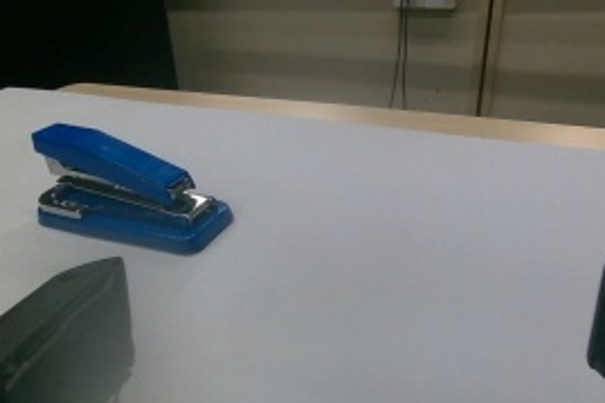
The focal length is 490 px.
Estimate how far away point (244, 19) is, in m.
1.563
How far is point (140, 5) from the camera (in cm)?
122.9
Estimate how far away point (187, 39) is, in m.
1.675
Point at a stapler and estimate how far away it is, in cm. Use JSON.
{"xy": [120, 196], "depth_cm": 30.4}
